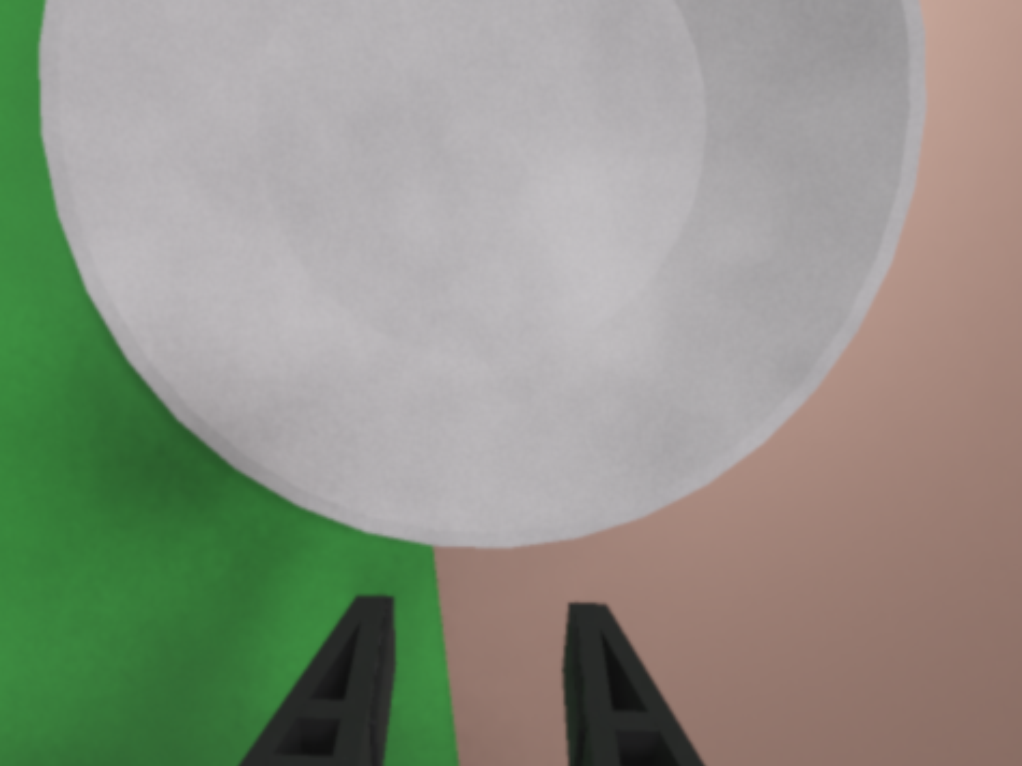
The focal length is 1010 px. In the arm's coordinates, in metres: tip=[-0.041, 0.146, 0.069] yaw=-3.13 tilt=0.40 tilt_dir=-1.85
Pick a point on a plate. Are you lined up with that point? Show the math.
Plate: pixel (483, 211)
Going straight down, the gripper lands at: (435, 477)
Gap right in the image ≈ 0.009 m
Gap up in the image ≈ 0.050 m
Image right, in the arm's axes = (cos(yaw), sin(yaw)) = (cos(-3.13), sin(-3.13)) = (-1.000, -0.012)
Image up, in the arm's axes = (-sin(yaw), cos(yaw)) = (0.012, -1.000)
Move = gap right × image right + gap up × image up = 0.009 × (-1.000, -0.012) + 0.050 × (0.012, -1.000) = (-0.008, -0.050) m
Goal = tip + move = (-0.041, 0.146) + (-0.008, -0.050) = (-0.049, 0.096) m
Distance to move = √((-0.008)² + (-0.050)²) = 0.051 m
Lined up (within 0.02 m)? 0.051 ≥ 0.02, so no
